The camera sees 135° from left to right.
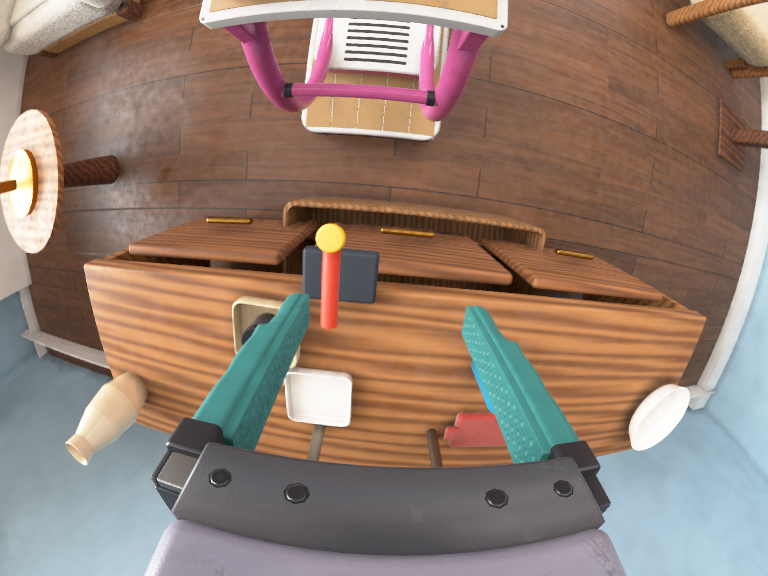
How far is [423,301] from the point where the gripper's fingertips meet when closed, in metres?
0.473

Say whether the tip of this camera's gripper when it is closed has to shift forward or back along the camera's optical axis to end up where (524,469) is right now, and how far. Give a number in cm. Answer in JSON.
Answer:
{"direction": "back", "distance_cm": 11.2}

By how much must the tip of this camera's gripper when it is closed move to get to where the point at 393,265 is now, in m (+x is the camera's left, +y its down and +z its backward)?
(-0.020, -0.065, -0.566)

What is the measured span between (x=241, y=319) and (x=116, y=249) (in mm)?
1423

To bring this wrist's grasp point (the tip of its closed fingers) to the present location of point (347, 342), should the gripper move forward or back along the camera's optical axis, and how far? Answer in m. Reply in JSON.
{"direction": "forward", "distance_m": 0.499}

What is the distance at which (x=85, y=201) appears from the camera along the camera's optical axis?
1.264 meters

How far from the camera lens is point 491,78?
1.124m

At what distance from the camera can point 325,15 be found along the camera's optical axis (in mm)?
284

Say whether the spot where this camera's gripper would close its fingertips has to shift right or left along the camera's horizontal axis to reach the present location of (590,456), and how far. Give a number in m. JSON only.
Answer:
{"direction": "right", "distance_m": 0.054}

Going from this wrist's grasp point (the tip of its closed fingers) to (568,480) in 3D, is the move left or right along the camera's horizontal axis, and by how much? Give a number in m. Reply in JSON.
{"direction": "right", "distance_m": 0.037}

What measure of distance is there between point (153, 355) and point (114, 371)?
0.722 ft

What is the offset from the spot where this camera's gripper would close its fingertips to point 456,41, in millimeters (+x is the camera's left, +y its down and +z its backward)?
(-108, -386, -216)

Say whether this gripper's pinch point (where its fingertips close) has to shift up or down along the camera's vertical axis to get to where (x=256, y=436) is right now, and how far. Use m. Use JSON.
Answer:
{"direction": "down", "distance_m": 0.032}

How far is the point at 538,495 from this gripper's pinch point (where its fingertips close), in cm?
12.5

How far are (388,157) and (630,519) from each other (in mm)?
2174

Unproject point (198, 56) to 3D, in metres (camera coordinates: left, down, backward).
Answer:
(0.852, -1.064, -1.053)

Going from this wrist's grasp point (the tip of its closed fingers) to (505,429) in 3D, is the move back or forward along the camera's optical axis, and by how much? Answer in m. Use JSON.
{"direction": "back", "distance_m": 0.070}

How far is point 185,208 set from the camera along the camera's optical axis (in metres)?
1.312

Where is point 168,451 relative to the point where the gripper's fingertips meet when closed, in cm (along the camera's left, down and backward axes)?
(5.3, 2.5, 10.9)

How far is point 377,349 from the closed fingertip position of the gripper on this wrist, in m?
0.518
